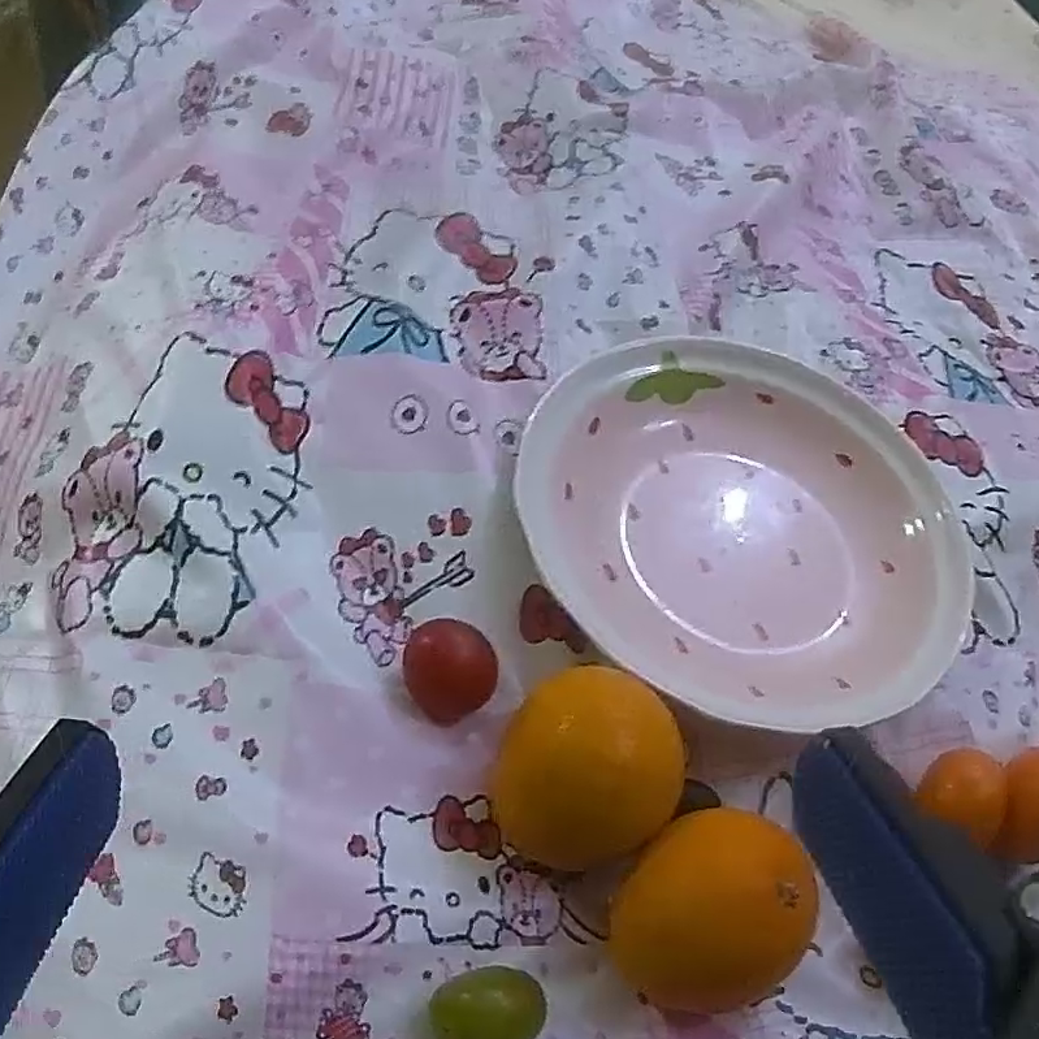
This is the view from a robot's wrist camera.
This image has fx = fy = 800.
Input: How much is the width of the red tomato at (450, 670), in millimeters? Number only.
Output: 31
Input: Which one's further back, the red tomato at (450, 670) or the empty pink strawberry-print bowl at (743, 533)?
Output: empty pink strawberry-print bowl
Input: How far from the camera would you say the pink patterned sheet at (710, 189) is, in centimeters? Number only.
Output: 48.1
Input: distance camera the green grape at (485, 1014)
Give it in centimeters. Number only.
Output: 17.9
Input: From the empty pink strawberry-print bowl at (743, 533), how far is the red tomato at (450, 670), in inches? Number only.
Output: 5.9
